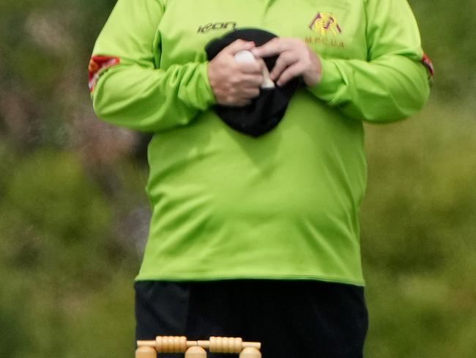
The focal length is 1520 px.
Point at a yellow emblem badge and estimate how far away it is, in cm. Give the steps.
Position in the image: (325, 23)
Endpoints: (311, 22), (340, 26)
Size in the image = √((340 - 311)² + (26 - 22)²) = 29 px
Real size ≈ 6.0 cm
Distance from the camera = focal length × real size / size in the image = 1520 × 6.0 / 29 = 314.5 cm
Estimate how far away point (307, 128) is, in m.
3.090
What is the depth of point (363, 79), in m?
3.111
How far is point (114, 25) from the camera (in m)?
3.223
